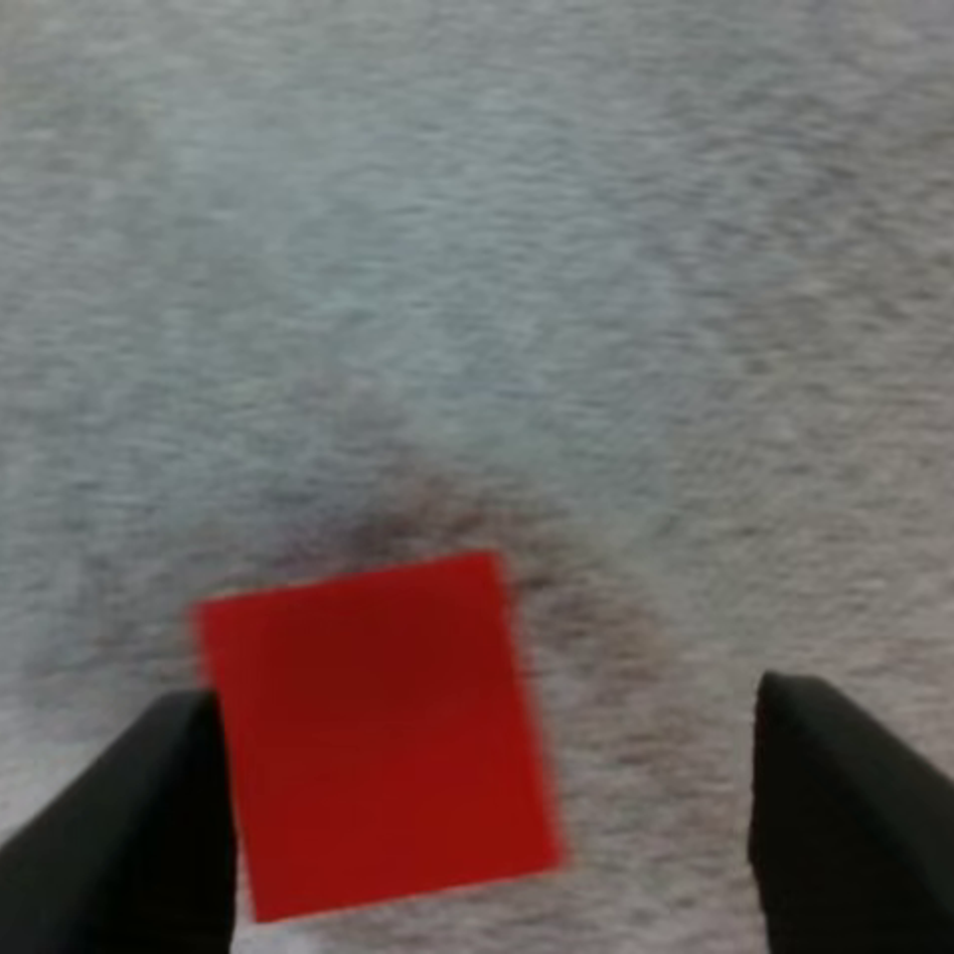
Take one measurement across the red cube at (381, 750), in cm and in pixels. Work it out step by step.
Actual size ~ 3.5 cm
Opposite edges: (348, 575), (409, 897)
Size in pixels = sqrt((409 - 348)**2 + (897 - 575)**2) = 328 px
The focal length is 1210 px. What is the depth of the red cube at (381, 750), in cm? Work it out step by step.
Depth = focal length * actual size / size in pixels = 1210 * 3.5 / 328 = 12.9 cm
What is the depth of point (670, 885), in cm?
17.2
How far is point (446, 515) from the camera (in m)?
0.17
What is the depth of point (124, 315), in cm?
17.0
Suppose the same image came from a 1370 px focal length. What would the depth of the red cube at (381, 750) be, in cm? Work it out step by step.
Depth = focal length * actual size / size in pixels = 1370 * 3.5 / 328 = 14.6 cm
